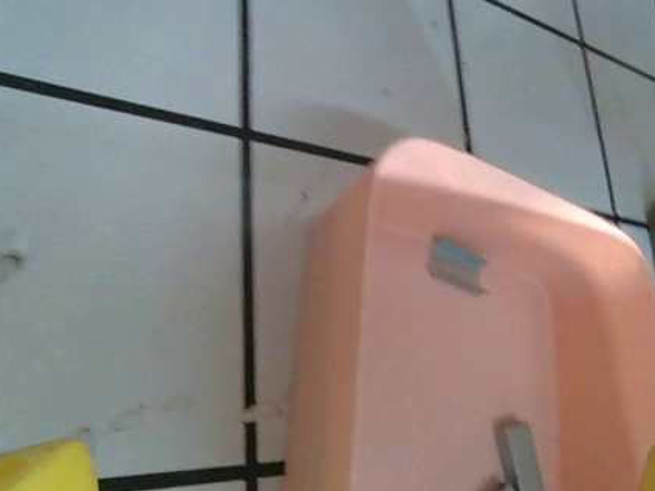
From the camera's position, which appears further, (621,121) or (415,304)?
(621,121)

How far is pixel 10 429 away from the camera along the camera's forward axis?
139 millimetres

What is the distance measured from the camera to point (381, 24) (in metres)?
0.24

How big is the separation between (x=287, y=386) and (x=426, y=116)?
12.3 cm

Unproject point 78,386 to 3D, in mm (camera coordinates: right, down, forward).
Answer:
(-60, 34, 149)

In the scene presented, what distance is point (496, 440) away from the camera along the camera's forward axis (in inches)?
8.38

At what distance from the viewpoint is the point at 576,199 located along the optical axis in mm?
284

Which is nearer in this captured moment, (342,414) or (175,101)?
(342,414)

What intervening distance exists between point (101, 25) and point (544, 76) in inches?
8.24

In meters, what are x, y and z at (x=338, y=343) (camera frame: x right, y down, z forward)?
(0.003, 0.025, 0.157)

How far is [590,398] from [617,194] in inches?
4.88

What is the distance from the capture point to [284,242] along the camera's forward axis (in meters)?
0.19

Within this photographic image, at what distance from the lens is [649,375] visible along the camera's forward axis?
20.9 cm

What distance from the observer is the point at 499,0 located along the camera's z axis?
0.29 metres

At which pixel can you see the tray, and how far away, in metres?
(394,403), 0.194 metres

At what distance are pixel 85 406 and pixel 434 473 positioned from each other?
109 mm

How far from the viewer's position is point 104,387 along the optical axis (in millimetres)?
152

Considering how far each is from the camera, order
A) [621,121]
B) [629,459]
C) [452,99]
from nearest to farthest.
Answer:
1. [629,459]
2. [452,99]
3. [621,121]
